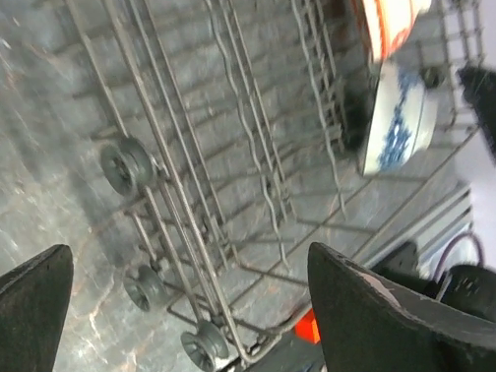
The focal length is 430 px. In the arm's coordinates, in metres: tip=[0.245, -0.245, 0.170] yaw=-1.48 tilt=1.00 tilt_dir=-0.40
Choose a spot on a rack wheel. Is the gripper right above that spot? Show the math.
Rack wheel: pixel (206, 344)
Spot straight below the gripper: (42, 219)
Offset right in the image ≈ 0.068 m
Offset up in the image ≈ -0.073 m
Image right, in the arm's axes = (cos(yaw), sin(yaw)) = (cos(-1.48), sin(-1.48)) = (0.091, -0.996)
Image up, in the arm's axes = (-sin(yaw), cos(yaw)) = (0.996, 0.091)
Move = offset right × image right + offset up × image up = 0.068 × (0.091, -0.996) + (-0.073) × (0.996, 0.091) = (-0.067, -0.074) m
New position = tip + move = (0.245, -0.245) + (-0.067, -0.074) = (0.178, -0.319) m
Distance to move = √((-0.067)² + (-0.074)²) = 0.100 m
Lined up (within 0.02 m)? 0.100 ≥ 0.02, so no
